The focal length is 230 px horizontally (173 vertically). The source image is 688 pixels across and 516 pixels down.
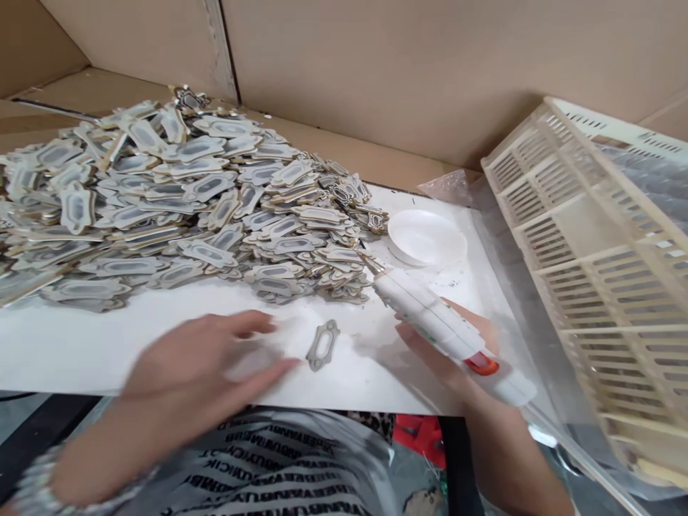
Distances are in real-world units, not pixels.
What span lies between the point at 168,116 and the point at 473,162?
0.532 meters

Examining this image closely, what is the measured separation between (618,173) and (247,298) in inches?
16.29

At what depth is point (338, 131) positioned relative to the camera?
0.466 meters

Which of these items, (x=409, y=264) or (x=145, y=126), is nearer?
(x=145, y=126)

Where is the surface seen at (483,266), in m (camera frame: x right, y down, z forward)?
(0.223, 0.018, 0.347)

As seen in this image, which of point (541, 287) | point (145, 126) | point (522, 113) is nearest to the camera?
point (145, 126)

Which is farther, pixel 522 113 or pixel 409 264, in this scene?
pixel 522 113

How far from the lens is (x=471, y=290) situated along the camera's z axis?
0.317 m

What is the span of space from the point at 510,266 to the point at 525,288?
0.049 meters

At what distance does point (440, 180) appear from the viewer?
0.416 meters

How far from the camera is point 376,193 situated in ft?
1.287

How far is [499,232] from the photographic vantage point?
39.3 cm

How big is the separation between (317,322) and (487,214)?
1.304ft

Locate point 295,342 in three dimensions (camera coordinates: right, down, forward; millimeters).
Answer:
(-48, 114, 232)

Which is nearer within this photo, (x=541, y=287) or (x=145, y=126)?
(x=145, y=126)

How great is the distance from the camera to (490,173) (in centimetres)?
39.5

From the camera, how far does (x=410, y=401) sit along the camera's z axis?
222mm

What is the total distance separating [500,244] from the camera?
1.241 feet

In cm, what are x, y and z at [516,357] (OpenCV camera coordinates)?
(21.6, 16.4, 27.2)

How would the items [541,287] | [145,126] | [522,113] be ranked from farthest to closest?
1. [522,113]
2. [541,287]
3. [145,126]

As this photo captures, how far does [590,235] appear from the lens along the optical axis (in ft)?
0.779

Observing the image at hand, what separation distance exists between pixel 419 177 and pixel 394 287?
475 mm

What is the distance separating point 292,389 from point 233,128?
339 millimetres
